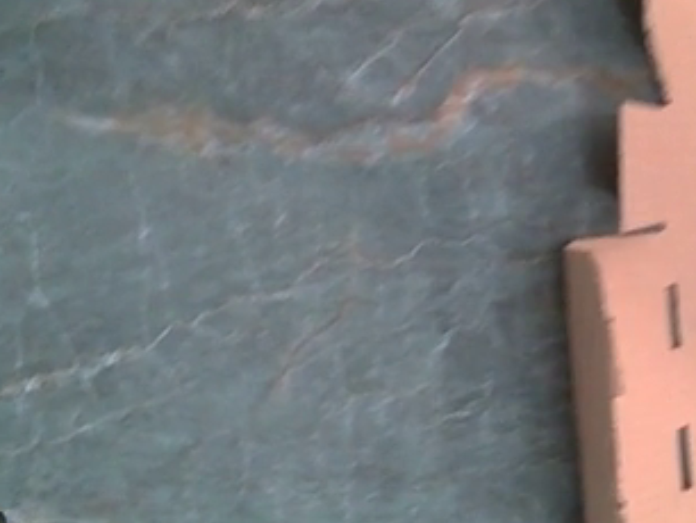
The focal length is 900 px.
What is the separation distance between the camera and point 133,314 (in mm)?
194

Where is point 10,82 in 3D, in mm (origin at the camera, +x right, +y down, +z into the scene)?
(-66, -35, 182)

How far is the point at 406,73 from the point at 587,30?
0.068 m

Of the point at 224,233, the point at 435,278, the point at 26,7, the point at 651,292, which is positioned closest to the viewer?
the point at 26,7

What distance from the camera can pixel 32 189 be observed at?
18.4cm

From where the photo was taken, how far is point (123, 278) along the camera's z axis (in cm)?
19.3

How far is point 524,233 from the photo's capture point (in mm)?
246

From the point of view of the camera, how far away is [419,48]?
230 millimetres

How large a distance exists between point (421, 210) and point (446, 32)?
1.90 inches

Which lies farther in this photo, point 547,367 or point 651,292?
point 651,292

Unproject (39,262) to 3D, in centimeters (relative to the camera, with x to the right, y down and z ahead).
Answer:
(-6.1, 0.0, 18.5)

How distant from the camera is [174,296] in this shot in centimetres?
19.8

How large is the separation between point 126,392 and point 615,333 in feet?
0.474

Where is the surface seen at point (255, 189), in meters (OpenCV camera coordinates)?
(-0.021, -0.017, 0.208)

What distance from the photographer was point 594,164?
10.26 inches

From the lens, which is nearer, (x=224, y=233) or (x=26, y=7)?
(x=26, y=7)

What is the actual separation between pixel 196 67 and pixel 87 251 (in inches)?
1.84

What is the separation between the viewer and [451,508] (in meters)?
0.234

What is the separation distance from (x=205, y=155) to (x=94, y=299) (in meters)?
0.039

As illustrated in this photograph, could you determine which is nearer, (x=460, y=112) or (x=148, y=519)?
(x=148, y=519)

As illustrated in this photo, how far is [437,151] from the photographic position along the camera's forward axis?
0.232 meters

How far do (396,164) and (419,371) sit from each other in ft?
0.174

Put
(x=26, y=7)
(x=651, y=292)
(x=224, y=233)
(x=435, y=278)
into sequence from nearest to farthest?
(x=26, y=7), (x=224, y=233), (x=435, y=278), (x=651, y=292)
